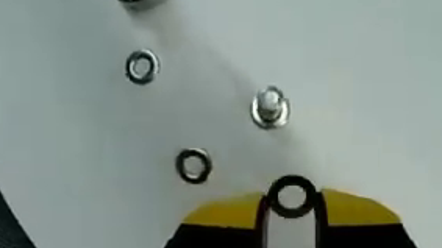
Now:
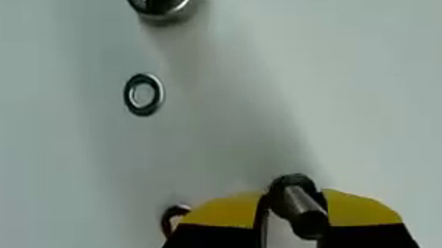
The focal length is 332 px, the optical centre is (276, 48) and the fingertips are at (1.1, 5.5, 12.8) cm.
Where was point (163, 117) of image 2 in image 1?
[159, 82]
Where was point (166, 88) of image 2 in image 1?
[158, 58]
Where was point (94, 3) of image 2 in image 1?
[86, 5]
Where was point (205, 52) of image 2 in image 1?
[182, 23]
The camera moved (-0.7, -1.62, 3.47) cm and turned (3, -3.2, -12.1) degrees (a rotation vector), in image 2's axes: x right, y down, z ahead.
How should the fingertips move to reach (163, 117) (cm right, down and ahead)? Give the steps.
Same point in image 1: (159, 82)
Lens distortion: too large to triangulate
Depth ≈ 13.9 cm
Right of the camera ≈ -5.1 cm
Down from the camera ≈ 3.1 cm
Offset = (right, down, depth) - fingertips = (-5.1, 3.1, 13.9) - (1.1, 5.5, 12.8) = (-6.2, -2.4, 1.1) cm
If I closed now, would that point be between the fingertips? no
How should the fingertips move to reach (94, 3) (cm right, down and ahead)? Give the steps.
Same point in image 1: (86, 5)
Lens distortion: too large to triangulate
Depth ≈ 15.3 cm
Right of the camera ≈ -9.5 cm
Down from the camera ≈ -2.3 cm
Offset = (right, down, depth) - fingertips = (-9.5, -2.3, 15.3) - (1.1, 5.5, 12.8) = (-10.6, -7.8, 2.5) cm
If I closed now, would that point be between the fingertips? no
